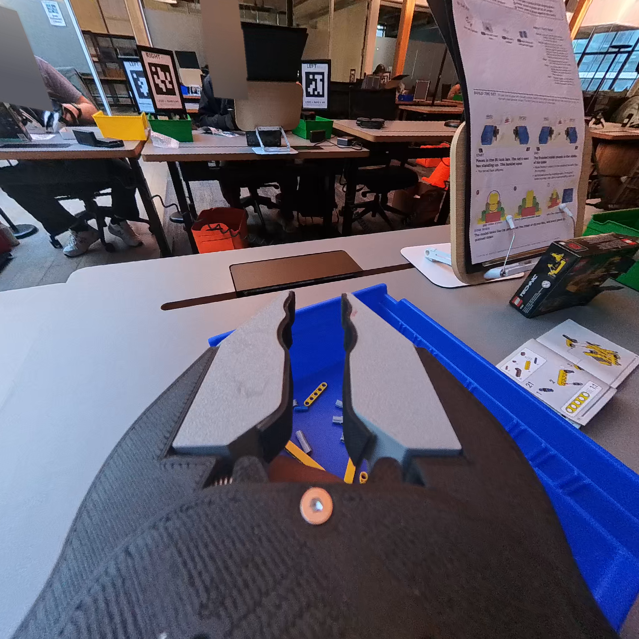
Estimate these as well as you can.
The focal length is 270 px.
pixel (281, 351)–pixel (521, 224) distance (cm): 52.7
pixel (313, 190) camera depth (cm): 216.5
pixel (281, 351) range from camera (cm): 9.2
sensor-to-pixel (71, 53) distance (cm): 408.5
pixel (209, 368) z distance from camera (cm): 8.5
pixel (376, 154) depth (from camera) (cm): 181.4
